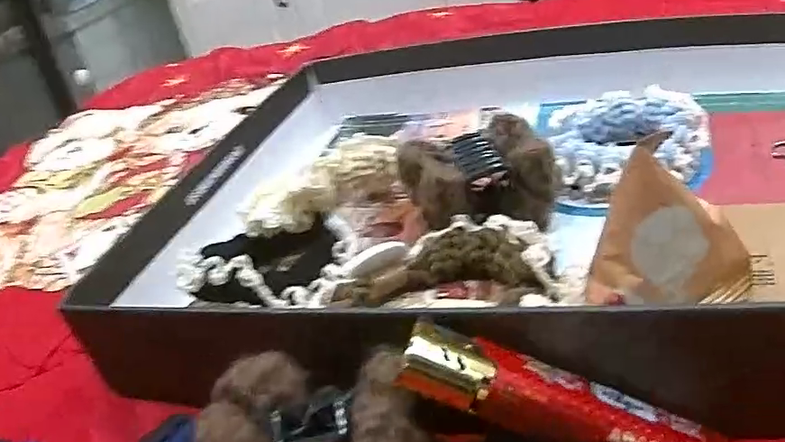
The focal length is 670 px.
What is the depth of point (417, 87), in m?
0.343
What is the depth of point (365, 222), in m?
0.244
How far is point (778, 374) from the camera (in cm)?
12.4
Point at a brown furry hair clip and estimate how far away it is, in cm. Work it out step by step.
Position in the image: (502, 166)
Endpoints: (398, 171), (556, 170)
Apparent span = √((556 − 398)² + (171 − 170)²) = 158 px
Actual span ≈ 5.6 cm
Distance from the camera = focal length × actual span / apparent span = 670 × 5.6 / 158 = 23.7 cm
